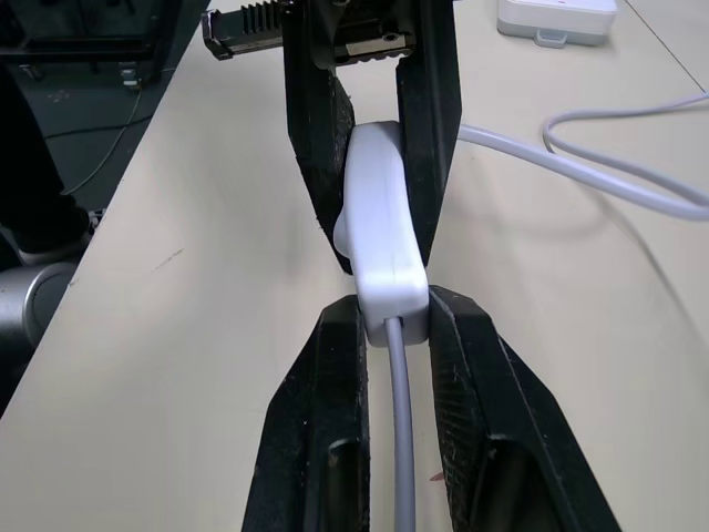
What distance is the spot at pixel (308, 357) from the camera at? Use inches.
3 inches
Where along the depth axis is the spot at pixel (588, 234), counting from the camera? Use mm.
232 millimeters
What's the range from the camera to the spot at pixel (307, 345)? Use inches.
3 inches
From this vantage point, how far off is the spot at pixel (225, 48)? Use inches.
5 inches
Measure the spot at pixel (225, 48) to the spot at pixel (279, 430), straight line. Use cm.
12 centimeters
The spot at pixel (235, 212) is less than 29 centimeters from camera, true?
yes
